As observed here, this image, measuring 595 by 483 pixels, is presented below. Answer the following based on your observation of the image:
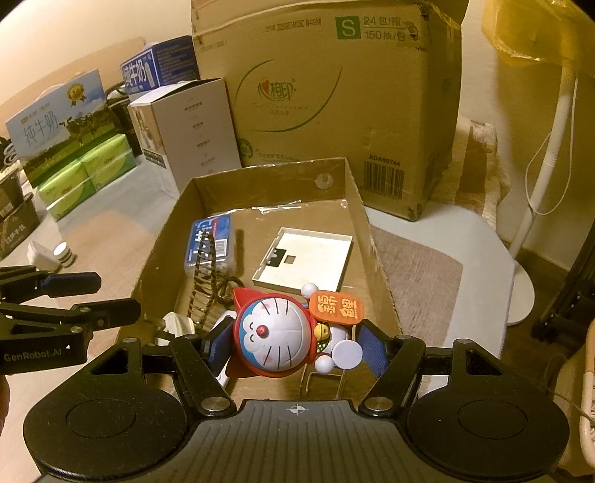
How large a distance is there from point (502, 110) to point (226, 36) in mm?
772

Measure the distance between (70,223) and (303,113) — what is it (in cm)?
53.1

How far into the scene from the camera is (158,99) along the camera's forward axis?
31.2cm

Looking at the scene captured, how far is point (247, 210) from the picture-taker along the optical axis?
38.7 centimetres

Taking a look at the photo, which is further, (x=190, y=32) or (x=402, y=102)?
(x=190, y=32)

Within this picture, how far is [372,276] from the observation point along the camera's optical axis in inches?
9.57

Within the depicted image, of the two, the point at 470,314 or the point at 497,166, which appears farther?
the point at 497,166

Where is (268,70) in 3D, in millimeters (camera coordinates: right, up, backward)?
(-38, 254, -315)

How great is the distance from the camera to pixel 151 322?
0.23 meters

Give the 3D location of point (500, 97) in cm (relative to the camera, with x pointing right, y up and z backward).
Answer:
(60.3, 47.1, -54.8)

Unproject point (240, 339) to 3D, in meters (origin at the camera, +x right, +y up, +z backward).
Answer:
(-0.024, -0.035, -0.115)

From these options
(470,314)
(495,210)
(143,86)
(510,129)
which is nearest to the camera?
(470,314)

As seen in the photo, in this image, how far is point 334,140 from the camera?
0.33 m

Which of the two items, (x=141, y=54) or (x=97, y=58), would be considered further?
(x=97, y=58)

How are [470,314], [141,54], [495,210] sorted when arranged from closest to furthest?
[470,314] < [495,210] < [141,54]

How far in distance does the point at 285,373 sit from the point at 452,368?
0.238 ft

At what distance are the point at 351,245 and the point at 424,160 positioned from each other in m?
0.13

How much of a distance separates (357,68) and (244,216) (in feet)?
0.79

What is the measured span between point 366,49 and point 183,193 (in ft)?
0.90

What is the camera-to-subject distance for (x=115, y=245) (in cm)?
37.4

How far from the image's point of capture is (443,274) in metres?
0.27

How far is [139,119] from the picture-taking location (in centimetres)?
35.7

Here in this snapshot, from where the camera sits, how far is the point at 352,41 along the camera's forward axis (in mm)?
226
